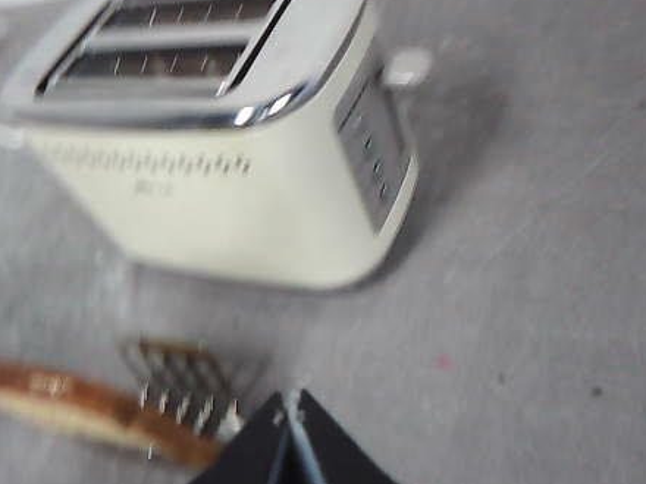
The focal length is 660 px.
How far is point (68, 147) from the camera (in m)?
0.439
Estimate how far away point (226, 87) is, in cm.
36.6
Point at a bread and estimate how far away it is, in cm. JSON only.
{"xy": [62, 401], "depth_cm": 32.9}
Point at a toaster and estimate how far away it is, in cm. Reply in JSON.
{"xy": [218, 118], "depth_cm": 35.9}
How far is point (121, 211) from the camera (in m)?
0.489
